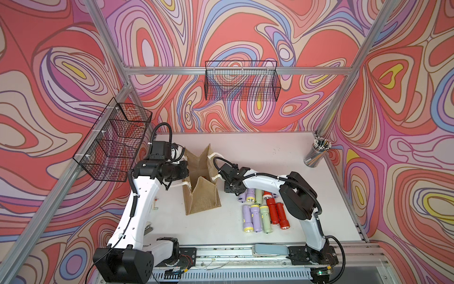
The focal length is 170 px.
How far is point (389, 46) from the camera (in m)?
0.72
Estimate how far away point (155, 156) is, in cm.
56.6
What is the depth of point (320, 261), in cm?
66.5
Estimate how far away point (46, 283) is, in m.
0.53
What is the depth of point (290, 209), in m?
0.55
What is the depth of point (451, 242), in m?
0.52
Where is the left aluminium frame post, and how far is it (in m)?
(131, 82), 0.946 m
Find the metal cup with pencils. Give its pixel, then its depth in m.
(320, 146), 0.920 m
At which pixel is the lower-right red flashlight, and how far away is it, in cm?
(284, 223), 81.7 cm
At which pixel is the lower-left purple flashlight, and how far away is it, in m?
(248, 228), 0.800 m
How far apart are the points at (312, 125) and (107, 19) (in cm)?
127.8
